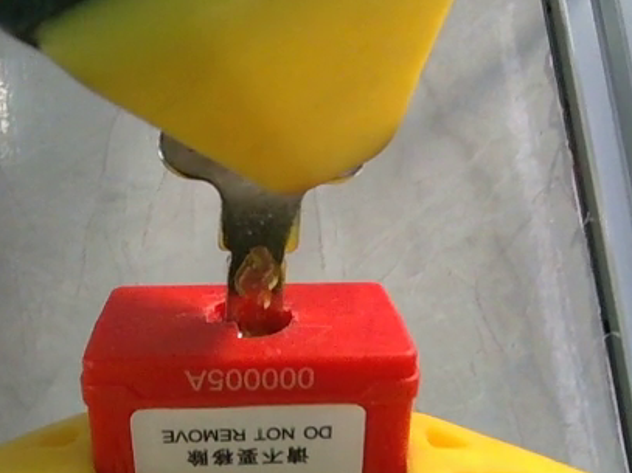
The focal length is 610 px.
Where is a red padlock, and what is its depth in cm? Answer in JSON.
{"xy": [249, 455], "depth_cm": 6.9}
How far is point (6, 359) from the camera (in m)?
0.243
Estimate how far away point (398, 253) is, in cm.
22.5
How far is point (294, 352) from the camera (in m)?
0.067
